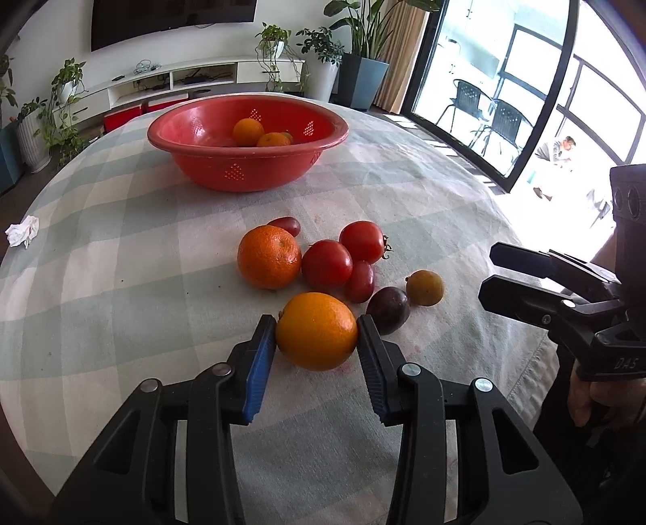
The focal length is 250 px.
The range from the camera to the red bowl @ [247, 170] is 17.4 cm.
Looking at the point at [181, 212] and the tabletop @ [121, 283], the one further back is the point at [181, 212].
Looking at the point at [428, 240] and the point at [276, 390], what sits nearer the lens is the point at [276, 390].
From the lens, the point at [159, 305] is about 13.3 cm away.
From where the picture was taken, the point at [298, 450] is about 9.7 cm away.
